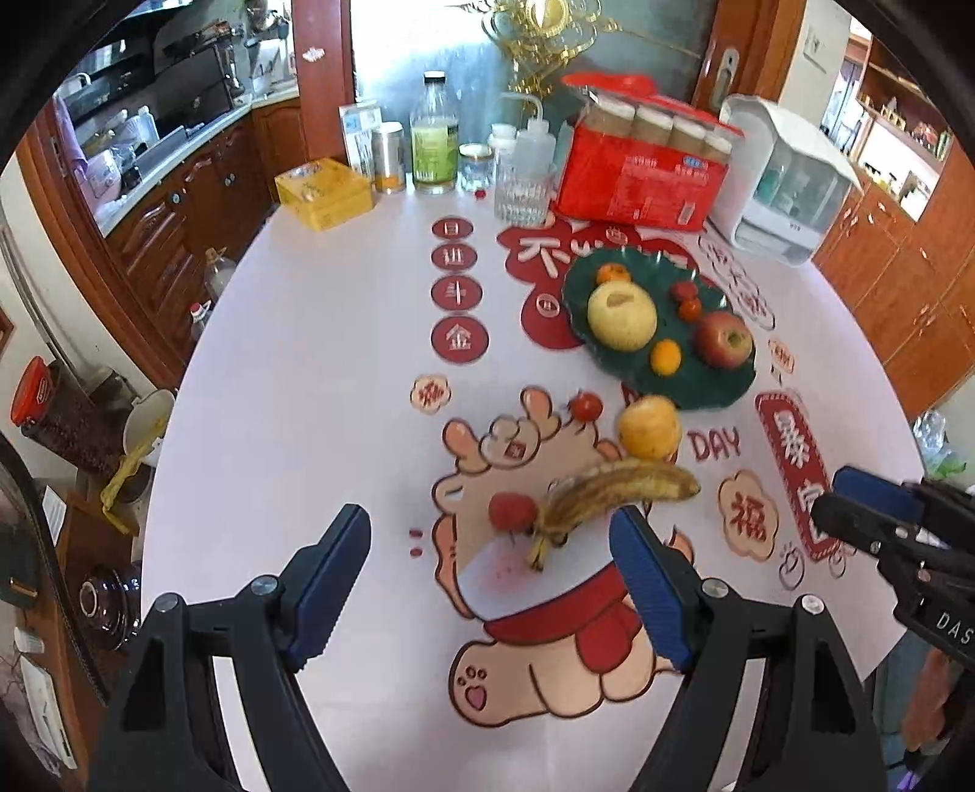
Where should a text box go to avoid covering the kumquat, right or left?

Left.

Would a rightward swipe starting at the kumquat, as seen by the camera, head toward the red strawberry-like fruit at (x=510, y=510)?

No.

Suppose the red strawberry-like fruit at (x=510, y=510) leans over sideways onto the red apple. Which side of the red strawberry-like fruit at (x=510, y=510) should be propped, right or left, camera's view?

Right.

